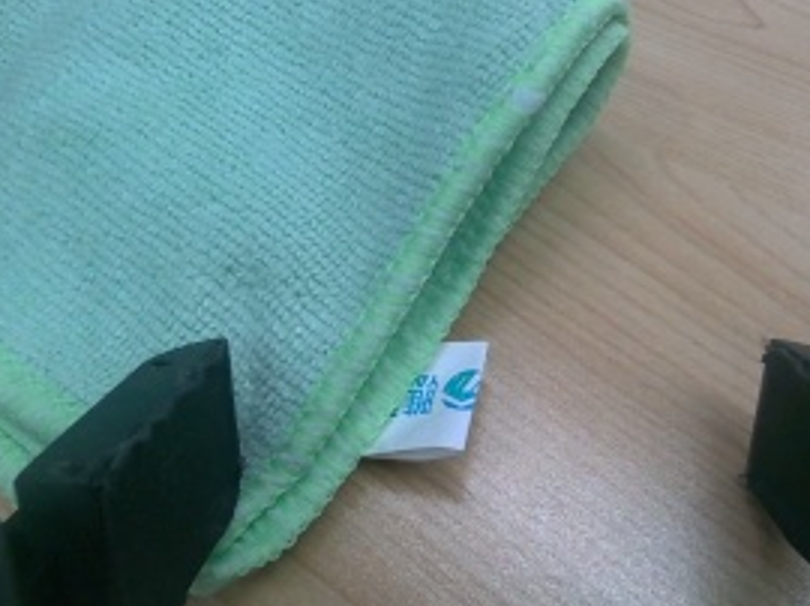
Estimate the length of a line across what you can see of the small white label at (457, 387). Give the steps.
Real span ≈ 2.2 cm
Edges: (410, 461), (486, 342)
Span in pixels = √((486 - 410)² + (461 - 342)²) = 141 px
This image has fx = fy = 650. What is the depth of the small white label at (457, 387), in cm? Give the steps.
Depth = focal length · real span / span in pixels = 650 · 2.2 / 141 = 10.1 cm
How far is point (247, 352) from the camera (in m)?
0.09
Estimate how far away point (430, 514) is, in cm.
10.0
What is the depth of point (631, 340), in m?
0.11
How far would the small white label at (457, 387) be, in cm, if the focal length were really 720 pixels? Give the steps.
Depth = focal length · real span / span in pixels = 720 · 2.2 / 141 = 11.2 cm
